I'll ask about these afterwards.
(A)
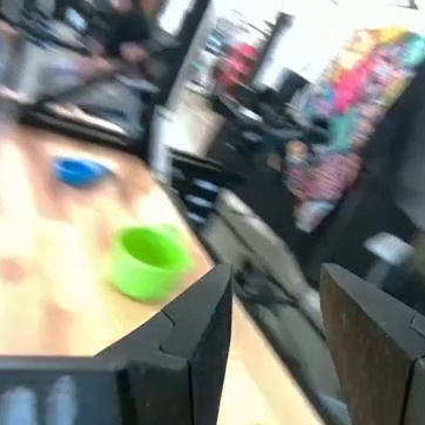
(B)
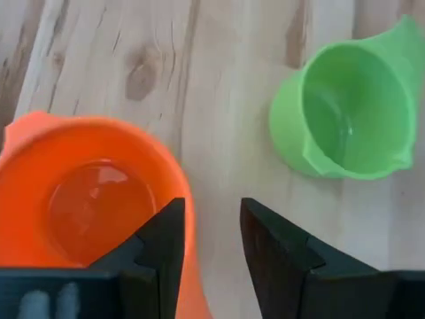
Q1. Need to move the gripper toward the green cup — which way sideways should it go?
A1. Right.

